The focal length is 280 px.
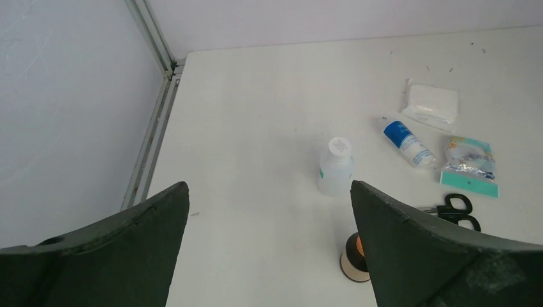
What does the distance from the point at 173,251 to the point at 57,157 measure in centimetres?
31.2

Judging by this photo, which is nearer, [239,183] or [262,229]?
[262,229]

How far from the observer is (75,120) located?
1.224ft

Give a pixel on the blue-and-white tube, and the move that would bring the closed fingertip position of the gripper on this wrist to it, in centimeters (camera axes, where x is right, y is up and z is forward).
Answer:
[408,144], offset (20.4, 3.4, 26.2)

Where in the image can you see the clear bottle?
(336,167)

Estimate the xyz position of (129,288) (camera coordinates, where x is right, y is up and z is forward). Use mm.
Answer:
(-46, -43, 88)

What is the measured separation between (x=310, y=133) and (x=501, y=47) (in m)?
0.452

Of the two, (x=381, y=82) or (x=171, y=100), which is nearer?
(x=381, y=82)

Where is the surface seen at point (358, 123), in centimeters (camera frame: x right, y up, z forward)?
(14.7, 5.5, 47.8)

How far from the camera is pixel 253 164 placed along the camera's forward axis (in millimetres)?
448

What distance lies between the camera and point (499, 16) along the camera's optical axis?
0.574 m

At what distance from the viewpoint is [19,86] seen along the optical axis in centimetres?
29.7

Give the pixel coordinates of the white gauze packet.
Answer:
[432, 103]

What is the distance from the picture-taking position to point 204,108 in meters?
0.530

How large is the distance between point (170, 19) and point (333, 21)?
34.2 centimetres

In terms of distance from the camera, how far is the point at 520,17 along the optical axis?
0.577 m

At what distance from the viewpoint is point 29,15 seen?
0.312 meters

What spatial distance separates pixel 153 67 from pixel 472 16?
68.6 cm

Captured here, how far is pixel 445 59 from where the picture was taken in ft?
1.817
